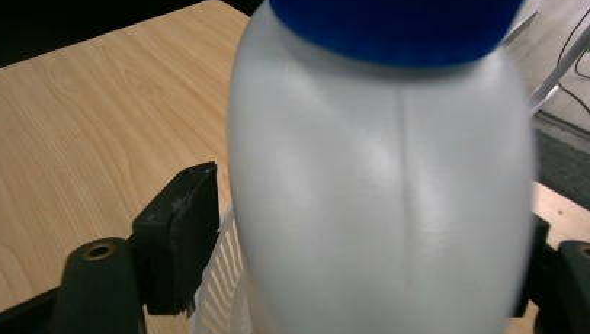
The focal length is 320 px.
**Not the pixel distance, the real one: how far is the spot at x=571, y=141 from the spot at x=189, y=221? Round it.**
60 in

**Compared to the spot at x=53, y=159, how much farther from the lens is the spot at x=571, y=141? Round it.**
34 in

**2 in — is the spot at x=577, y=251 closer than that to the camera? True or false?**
false

